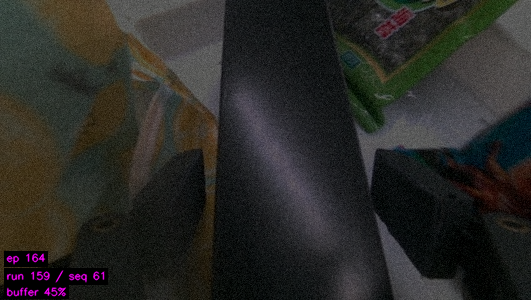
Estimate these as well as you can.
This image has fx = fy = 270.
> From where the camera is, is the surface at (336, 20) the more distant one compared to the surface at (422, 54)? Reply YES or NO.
YES
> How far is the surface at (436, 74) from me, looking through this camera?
6.8 inches
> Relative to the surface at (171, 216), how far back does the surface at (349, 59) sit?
3.8 inches
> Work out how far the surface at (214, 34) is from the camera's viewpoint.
7.7 inches
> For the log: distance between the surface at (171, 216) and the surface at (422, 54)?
5.7 inches
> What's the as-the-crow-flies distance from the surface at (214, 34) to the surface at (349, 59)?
3.9 inches
